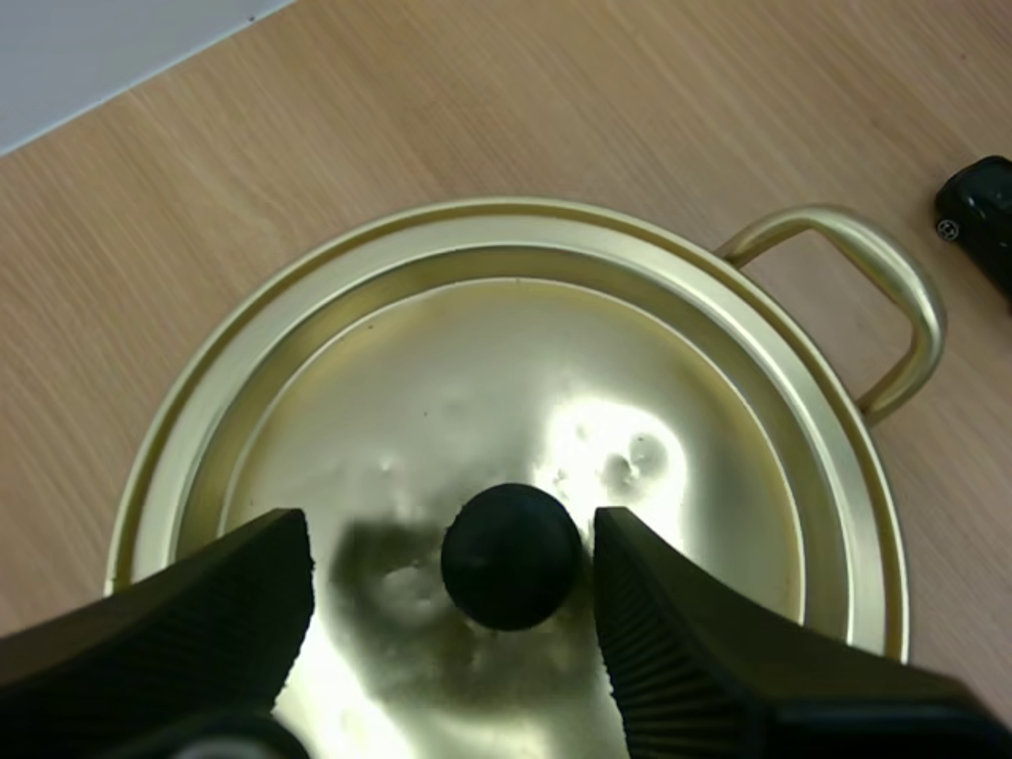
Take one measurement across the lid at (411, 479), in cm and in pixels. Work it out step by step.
Real size ~ 16.9 cm
Edge pixels: (132, 479), (883, 479)
Apparent size = 883 - 132 = 751 px
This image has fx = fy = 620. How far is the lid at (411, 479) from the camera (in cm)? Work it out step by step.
Depth = focal length * real size / apparent size = 620 * 16.9 / 751 = 14.0 cm
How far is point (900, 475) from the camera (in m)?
0.213
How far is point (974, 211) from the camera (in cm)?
21.9
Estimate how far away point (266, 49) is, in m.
0.251
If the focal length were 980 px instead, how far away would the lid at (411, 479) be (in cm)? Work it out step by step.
Depth = focal length * real size / apparent size = 980 * 16.9 / 751 = 22.1 cm
